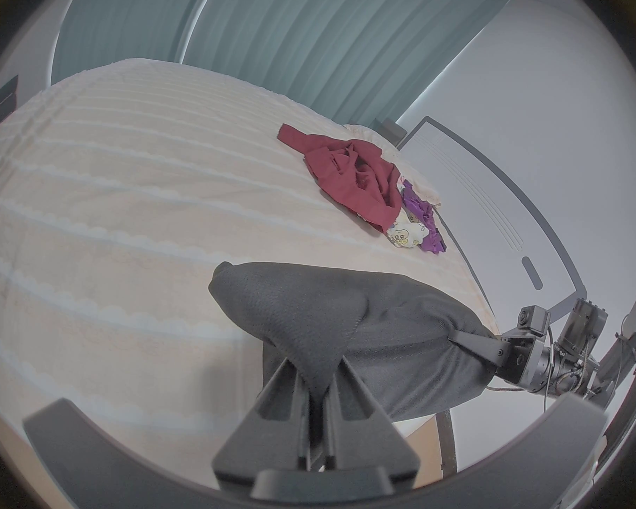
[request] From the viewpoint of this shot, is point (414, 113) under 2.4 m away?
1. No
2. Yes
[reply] 2. Yes
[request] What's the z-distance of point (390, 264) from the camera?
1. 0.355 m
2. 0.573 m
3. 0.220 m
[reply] 1. 0.355 m
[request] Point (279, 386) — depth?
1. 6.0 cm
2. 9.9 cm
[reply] 1. 6.0 cm
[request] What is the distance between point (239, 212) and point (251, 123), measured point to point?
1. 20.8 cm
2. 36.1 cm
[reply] 2. 36.1 cm
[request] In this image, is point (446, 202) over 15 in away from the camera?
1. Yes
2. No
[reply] 1. Yes
